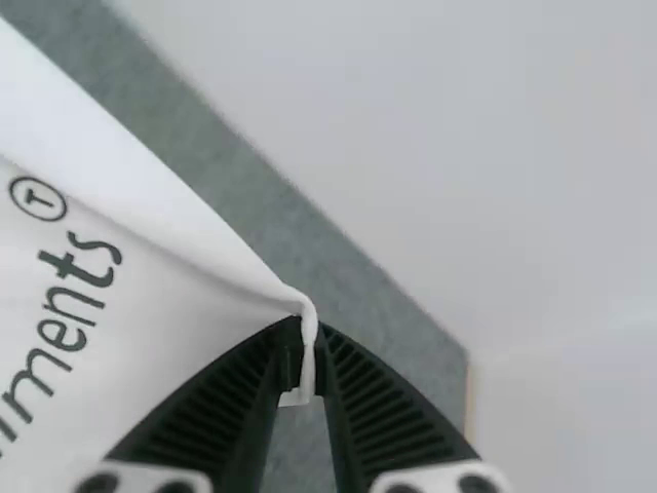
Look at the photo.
Question: Camera-to-point at (511, 394) range?
Answer: 570 millimetres

Question: farther from camera: the point at (633, 388) than the point at (162, 137)? Yes or no?
Answer: yes

Question: Along the optical axis, what's the offset from the point at (139, 39) to the point at (430, 235)?
Answer: 117 millimetres

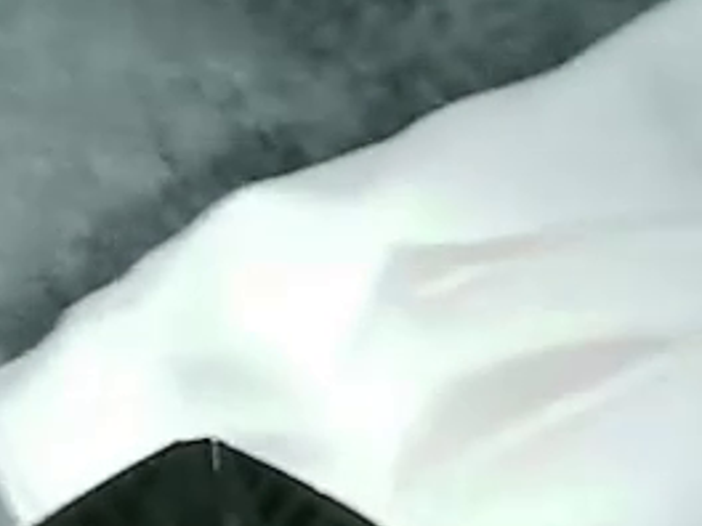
Question: Camera-to-point at (448, 333) range?
Answer: 172 millimetres

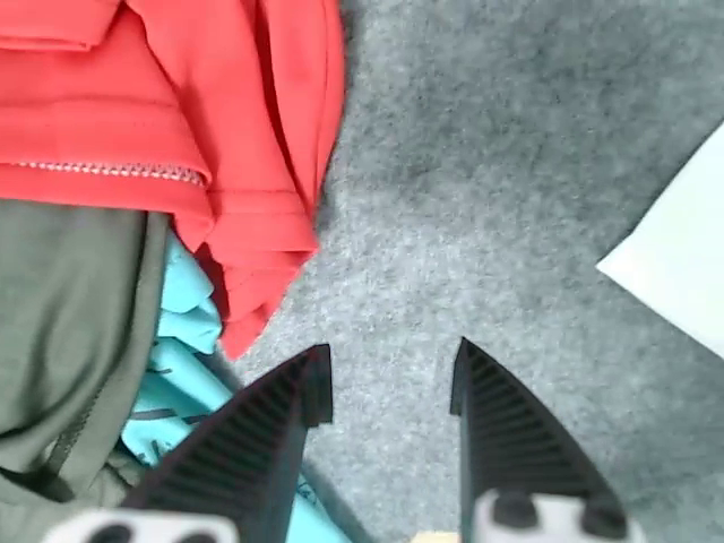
Question: Camera-to-olive-grey garment @ (68, 328) range?
Answer: 153 millimetres

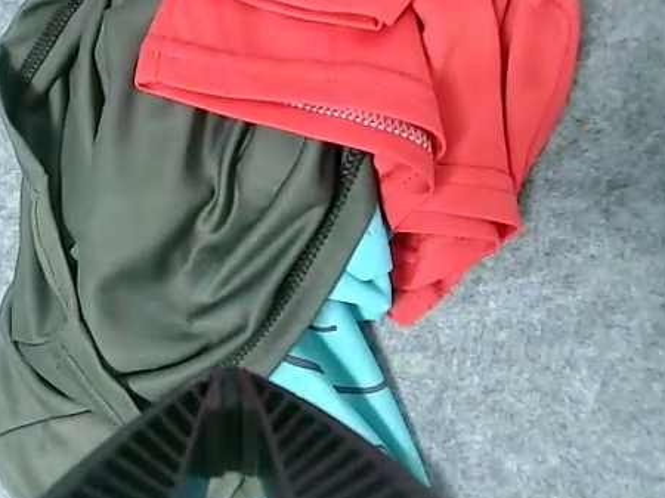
Question: Camera-to-dark olive shirt @ (164, 228) range?
Answer: 232 millimetres

